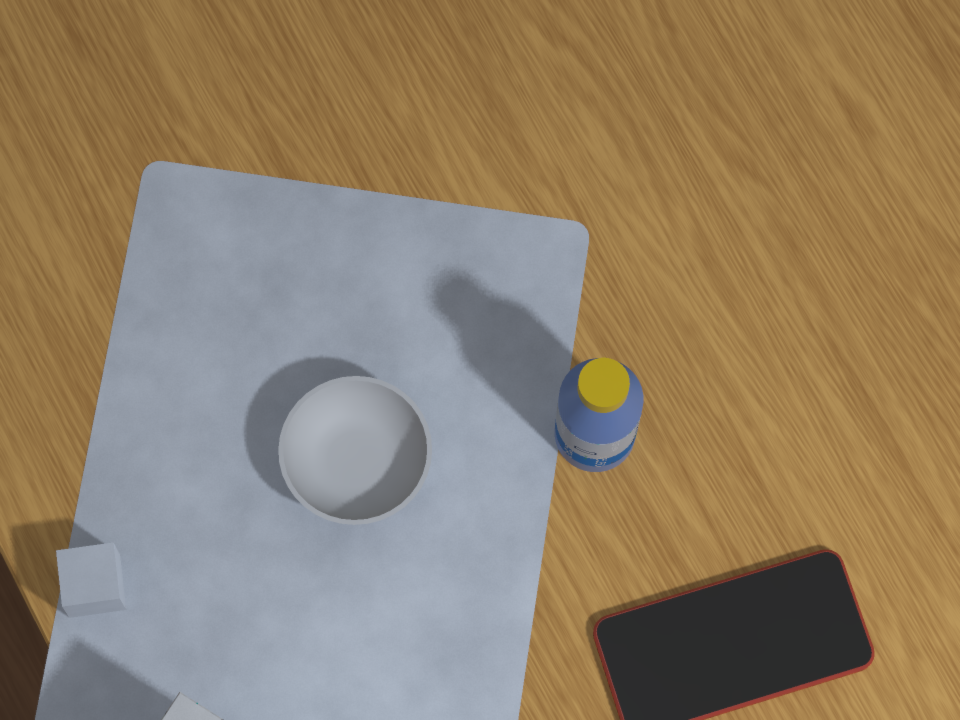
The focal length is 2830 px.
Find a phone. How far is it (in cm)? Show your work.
Pixel: (735, 641)
Endpoints: (608, 681), (858, 605)
Apparent size = sqrt((858 - 608)^2 + (681 - 605)^2) = 261 px
Actual size ≈ 16.0 cm
Distance from the camera = focal length * actual size / apparent size = 2830 * 16.0 / 261 = 173.5 cm
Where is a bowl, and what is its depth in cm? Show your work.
Pixel: (355, 450)
Endpoints: (301, 503), (408, 396)
Apparent size = sqrt((408 - 301)^2 + (503 - 396)^2) = 151 px
Actual size ≈ 9.3 cm
Distance from the camera = focal length * actual size / apparent size = 2830 * 9.3 / 151 = 174.3 cm
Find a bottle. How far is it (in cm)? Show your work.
Pixel: (598, 414)
Endpoints: (557, 406), (638, 422)
Apparent size = sqrt((638 - 557)^2 + (422 - 406)^2) = 83 px
Actual size ≈ 4.9 cm
Distance from the camera = focal length * actual size / apparent size = 2830 * 4.9 / 83 = 167.1 cm
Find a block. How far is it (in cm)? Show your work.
Pixel: (91, 580)
Endpoints: (86, 546), (95, 613)
Apparent size = sqrt((95 - 86)^2 + (613 - 546)^2) = 68 px
Actual size ≈ 4.2 cm
Distance from the camera = focal length * actual size / apparent size = 2830 * 4.2 / 68 = 174.8 cm
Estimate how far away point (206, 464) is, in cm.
175.1
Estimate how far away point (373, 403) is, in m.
1.75
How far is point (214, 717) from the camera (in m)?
1.63
